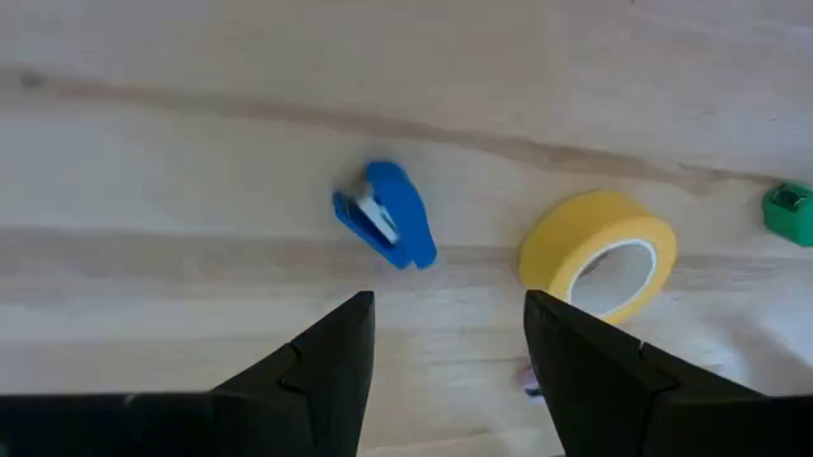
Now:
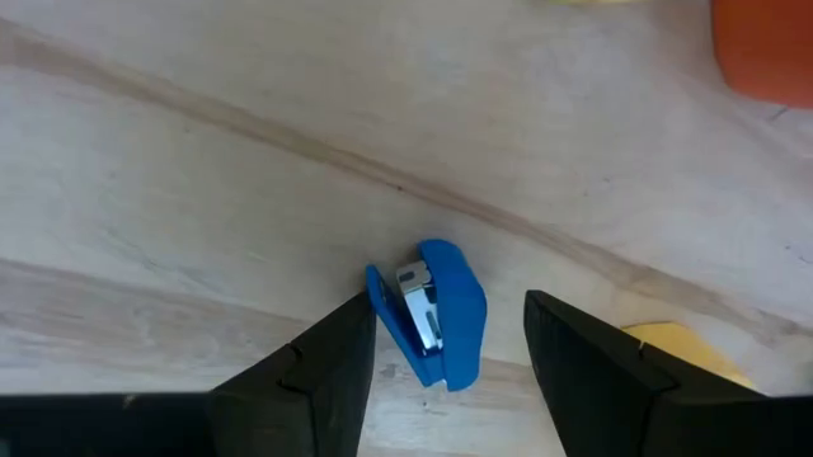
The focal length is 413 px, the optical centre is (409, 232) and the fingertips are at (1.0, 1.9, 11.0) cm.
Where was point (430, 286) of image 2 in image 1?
[375, 195]
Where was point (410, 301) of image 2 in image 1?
[367, 210]
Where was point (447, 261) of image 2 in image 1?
[387, 176]
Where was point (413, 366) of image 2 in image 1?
[384, 255]
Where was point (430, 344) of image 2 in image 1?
[392, 237]
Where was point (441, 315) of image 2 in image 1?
[391, 215]
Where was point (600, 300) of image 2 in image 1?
[530, 182]
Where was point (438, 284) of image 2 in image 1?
[381, 193]
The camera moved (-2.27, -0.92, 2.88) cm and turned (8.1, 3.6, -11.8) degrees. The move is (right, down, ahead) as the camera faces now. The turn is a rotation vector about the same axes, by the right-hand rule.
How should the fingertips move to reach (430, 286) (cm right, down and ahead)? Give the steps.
Match in image 1: (375, 195)
Lens distortion: small
Without the rotation = (375, 195) rotated by (-8.1, -3.6, 11.8) degrees = (351, 244)
Parallax in x = 351 - 430 = -79 px
Pixels from centre = 351 - 409 = -58 px
Depth = (focal length * move right - pixels from centre * move ahead) / parallax = (413 * (-2.27) - (-58) * 2.88) / (-79) = (-937.51 - (-167.04)) / (-79) = -770.47 / (-79) = 9.8 cm
Right of the camera = (x - centre x) * depth / focal length = (430 - 409) * 9.8 / 413 = 0.5 cm
Down from the camera = (y - centre y) * depth / focal length = (286 - 232) * 9.8 / 413 = 1.3 cm
From the fingertips = (right, down, depth) - fingertips = (0.5, 1.3, 9.8) - (1.0, 1.9, 11.0) = (-0.5, -0.6, -1.2) cm
Would closing now pinch that exact spot? maybe
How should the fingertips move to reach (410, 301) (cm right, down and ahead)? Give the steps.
Match in image 1: (367, 210)
Lens distortion: small
Without the rotation = (367, 210) rotated by (-8.1, -3.6, 11.8) degrees = (340, 257)
Parallax in x = 340 - 410 = -70 px
Pixels from centre = 340 - 409 = -69 px
Depth = (focal length * move right - pixels from centre * move ahead) / parallax = (413 * (-2.27) - (-69) * 2.88) / (-70) = (-937.51 - (-198.72)) / (-70) = -738.79 / (-70) = 10.6 cm
Right of the camera = (x - centre x) * depth / focal length = (410 - 409) * 10.6 / 413 = 0.0 cm
Down from the camera = (y - centre y) * depth / focal length = (301 - 232) * 10.6 / 413 = 1.8 cm
From the fingertips = (right, down, depth) - fingertips = (0.0, 1.8, 10.6) - (1.0, 1.9, 11.0) = (-1.0, -0.1, -0.4) cm
Would closing now pinch that exact spot? yes
